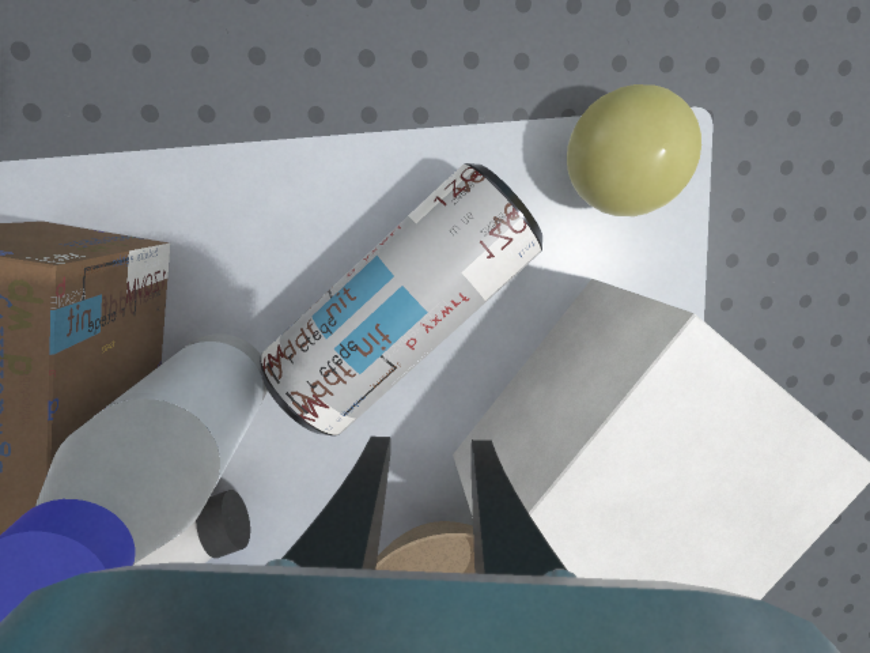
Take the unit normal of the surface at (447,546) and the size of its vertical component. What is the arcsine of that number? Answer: about 90 deg
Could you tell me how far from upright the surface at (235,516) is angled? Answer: about 0 deg
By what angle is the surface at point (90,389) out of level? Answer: about 90 deg
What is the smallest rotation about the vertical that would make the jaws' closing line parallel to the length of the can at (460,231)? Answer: about 44 deg
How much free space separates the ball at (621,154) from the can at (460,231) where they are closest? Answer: about 3 centimeters
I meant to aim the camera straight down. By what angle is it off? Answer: about 15 deg
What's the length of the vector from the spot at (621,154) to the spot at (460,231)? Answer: about 7 centimeters
